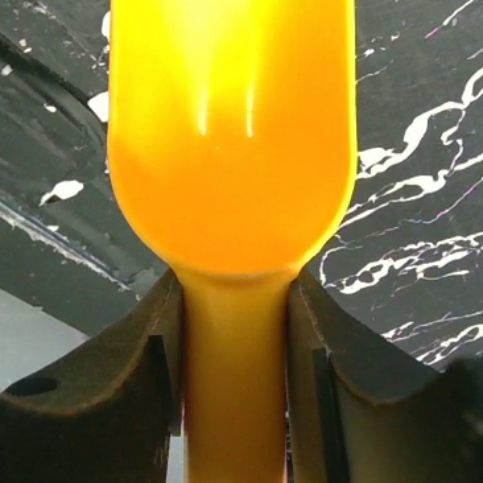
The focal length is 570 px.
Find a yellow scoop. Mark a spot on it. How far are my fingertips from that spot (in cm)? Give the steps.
Where the fingertips would meet: pixel (237, 276), depth: about 14.9 cm
Yellow scoop: pixel (230, 85), depth: about 15.2 cm
Forward = object depth - fingertip depth = 15.2 - 14.9 = 0.3 cm
Right of the fingertips: about -0.2 cm
Down from the fingertips: about -5.0 cm
Straight-line distance = sqrt(forward^2 + right^2 + down^2) = sqrt(0.3^2 + (-0.2)^2 + (-5.0)^2) = 5.0 cm
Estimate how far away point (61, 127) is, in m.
0.28
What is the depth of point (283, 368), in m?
0.12
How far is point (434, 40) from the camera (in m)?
0.27
